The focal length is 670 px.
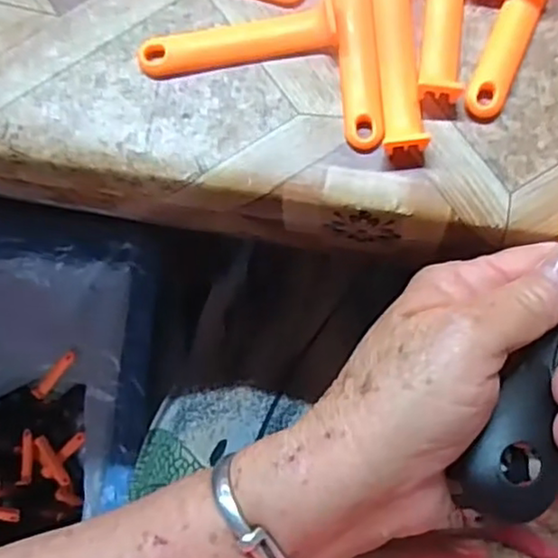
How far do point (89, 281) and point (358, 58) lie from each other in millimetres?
369

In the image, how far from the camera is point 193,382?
416mm

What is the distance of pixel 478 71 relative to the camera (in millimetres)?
257

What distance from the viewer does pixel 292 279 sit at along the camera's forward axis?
1.320 feet

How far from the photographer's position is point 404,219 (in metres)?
0.258

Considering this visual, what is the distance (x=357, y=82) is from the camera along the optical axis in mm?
263

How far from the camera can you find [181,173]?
0.876 ft

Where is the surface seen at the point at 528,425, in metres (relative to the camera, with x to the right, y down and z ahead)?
(0.085, 0.049, 0.218)

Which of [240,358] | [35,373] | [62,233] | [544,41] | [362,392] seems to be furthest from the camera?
[35,373]

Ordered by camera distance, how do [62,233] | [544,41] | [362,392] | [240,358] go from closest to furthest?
[362,392] → [544,41] → [240,358] → [62,233]

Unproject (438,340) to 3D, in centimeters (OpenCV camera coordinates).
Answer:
(5.0, 2.0, 20.7)

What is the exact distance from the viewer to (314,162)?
261 mm

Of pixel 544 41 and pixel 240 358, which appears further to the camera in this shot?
pixel 240 358

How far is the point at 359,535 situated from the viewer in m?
0.217

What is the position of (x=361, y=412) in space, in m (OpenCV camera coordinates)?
(0.026, 0.042, 0.208)

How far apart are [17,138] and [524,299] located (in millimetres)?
200

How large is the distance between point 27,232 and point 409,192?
0.400 metres

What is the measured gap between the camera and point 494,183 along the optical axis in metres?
0.251

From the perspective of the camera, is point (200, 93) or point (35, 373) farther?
point (35, 373)

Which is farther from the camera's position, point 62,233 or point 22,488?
point 22,488

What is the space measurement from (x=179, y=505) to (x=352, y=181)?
0.437ft

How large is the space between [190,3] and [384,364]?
0.163 metres

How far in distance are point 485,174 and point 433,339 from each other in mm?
77
